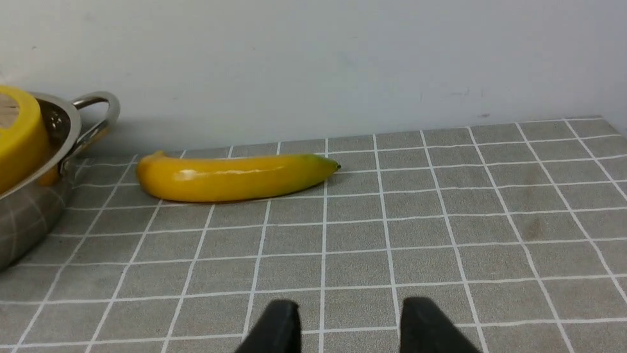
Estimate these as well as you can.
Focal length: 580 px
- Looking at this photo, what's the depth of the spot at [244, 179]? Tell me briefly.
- Relative to the camera, the spot at [244, 179] sits at a depth of 19.1 inches.
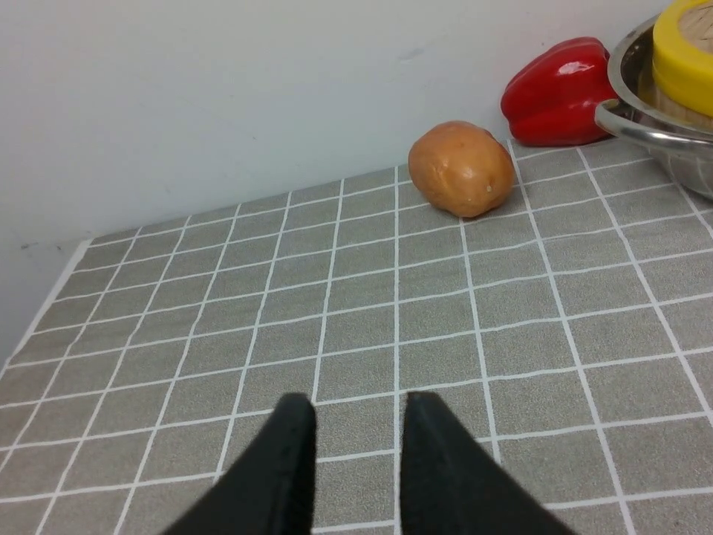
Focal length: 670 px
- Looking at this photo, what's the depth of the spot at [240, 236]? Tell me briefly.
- Relative to the camera, the spot at [240, 236] sits at a depth of 22.0 inches.
